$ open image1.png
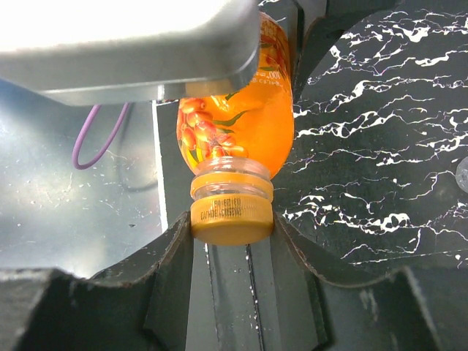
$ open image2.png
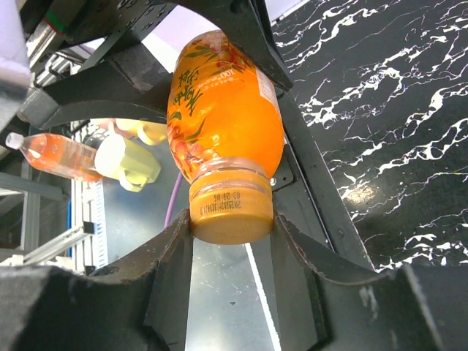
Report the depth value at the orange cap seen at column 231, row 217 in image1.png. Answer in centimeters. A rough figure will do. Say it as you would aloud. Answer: twelve centimetres
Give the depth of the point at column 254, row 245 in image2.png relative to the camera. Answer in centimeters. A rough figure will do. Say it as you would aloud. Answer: forty-seven centimetres
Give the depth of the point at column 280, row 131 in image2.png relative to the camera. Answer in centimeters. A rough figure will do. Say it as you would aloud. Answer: fifteen centimetres
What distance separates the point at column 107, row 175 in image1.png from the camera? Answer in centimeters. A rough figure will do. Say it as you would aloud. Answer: forty-eight centimetres
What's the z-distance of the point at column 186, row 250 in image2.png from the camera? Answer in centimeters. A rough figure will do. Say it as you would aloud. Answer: twelve centimetres
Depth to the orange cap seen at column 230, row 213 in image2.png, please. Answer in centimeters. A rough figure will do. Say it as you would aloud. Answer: twelve centimetres
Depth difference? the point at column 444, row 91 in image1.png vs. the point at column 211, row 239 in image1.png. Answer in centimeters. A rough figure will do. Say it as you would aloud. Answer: thirty-five centimetres
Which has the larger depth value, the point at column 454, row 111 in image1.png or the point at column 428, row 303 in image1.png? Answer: the point at column 454, row 111 in image1.png
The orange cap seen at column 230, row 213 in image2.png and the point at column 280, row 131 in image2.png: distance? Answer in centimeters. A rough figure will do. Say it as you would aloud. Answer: six centimetres
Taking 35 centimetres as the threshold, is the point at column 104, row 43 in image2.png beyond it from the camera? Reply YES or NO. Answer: NO
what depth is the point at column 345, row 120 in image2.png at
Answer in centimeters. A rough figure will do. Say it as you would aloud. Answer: forty-six centimetres
